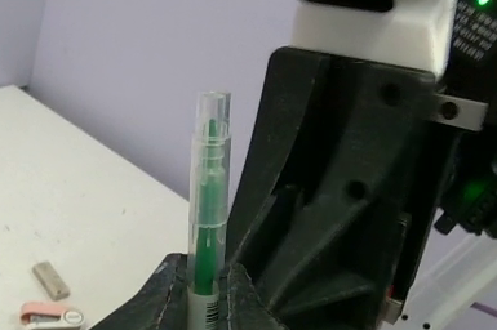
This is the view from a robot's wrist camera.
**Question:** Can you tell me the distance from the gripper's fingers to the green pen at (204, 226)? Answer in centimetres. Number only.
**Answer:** 2.7

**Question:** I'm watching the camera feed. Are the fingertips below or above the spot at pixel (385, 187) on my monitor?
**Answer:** below

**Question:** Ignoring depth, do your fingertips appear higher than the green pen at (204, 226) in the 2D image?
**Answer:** no

